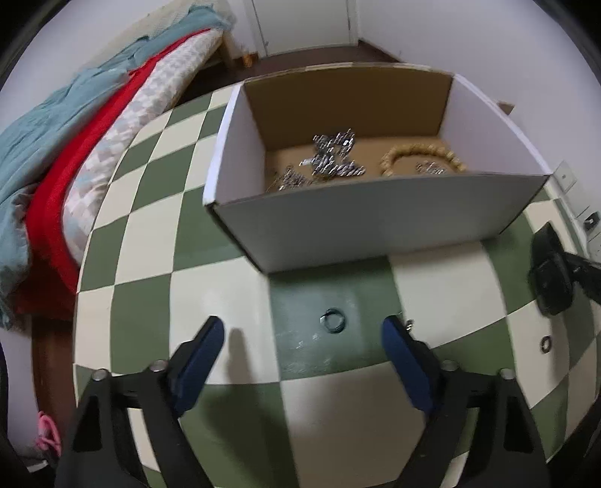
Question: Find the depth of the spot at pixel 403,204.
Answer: 9.0 centimetres.

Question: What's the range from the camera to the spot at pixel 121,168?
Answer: 24.3 centimetres.

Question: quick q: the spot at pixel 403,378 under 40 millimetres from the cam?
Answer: No.

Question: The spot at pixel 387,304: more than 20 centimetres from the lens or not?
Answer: No.

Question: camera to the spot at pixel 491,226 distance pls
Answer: 11.4 centimetres.

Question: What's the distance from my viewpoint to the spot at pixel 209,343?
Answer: 9.2 centimetres.

